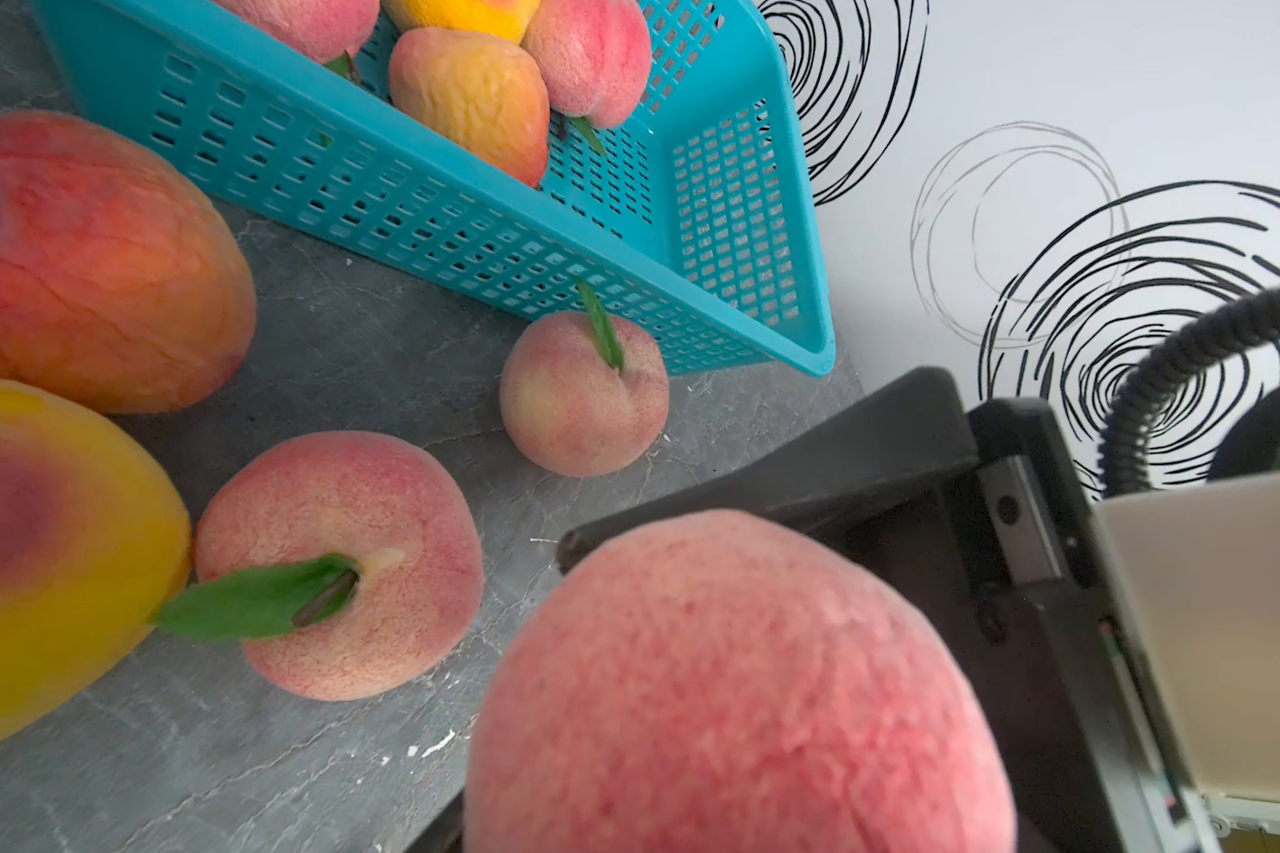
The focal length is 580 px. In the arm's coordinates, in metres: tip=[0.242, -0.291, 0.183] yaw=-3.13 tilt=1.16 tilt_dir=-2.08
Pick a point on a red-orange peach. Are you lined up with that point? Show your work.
Red-orange peach: at (739, 790)
Going straight down, the gripper lands at: (336, 776)
Error right in the picture ≈ -0.034 m (as if seen from straight overhead; perspective puts the point's pixel right of the landing spot)
Error up in the picture ≈ 0.001 m
Picture right, in the arm's axes = (cos(yaw), sin(yaw)) = (cos(-3.13), sin(-3.13)) = (-1.000, -0.012)
Picture up, in the arm's axes = (-sin(yaw), cos(yaw)) = (0.012, -1.000)
Move = error right · picture right + error up · picture up = -0.034 · (-1.000, -0.012) + 0.001 · (0.012, -1.000) = (0.034, -0.001) m
Goal = tip + move = (0.242, -0.291) + (0.034, -0.001) = (0.276, -0.292) m
Distance to move = √(0.034² + (-0.001)²) = 0.034 m
Lined up (within 0.02 m)? 0.034 ≥ 0.02, so no
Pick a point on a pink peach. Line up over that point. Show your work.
Pink peach: at (585, 416)
Going straight down, the gripper lands at: (336, 776)
Error right in the picture ≈ 0.043 m
Error up in the picture ≈ 0.131 m
Picture right, in the arm's axes = (cos(yaw), sin(yaw)) = (cos(-3.13), sin(-3.13)) = (-1.000, -0.012)
Picture up, in the arm's axes = (-sin(yaw), cos(yaw)) = (0.012, -1.000)
Move = error right · picture right + error up · picture up = 0.043 · (-1.000, -0.012) + 0.131 · (0.012, -1.000) = (-0.041, -0.132) m
Goal = tip + move = (0.242, -0.291) + (-0.041, -0.132) = (0.201, -0.423) m
Distance to move = √((-0.041)² + (-0.132)²) = 0.138 m
Lined up before the move (within 0.02 m)? 0.138 ≥ 0.02, so no
